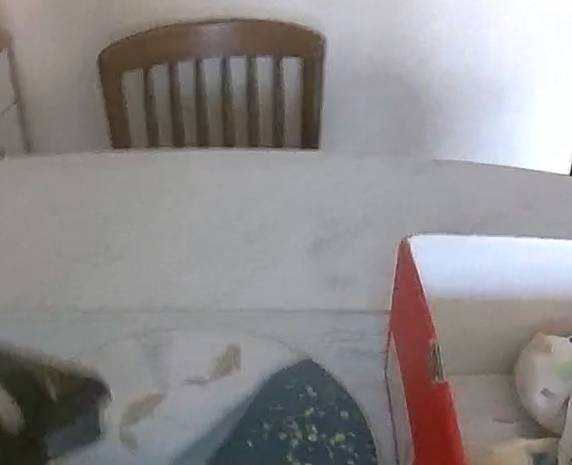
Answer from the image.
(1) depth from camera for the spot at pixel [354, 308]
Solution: 0.490 m
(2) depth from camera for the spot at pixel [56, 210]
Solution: 0.631 m
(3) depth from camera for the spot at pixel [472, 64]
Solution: 1.318 m
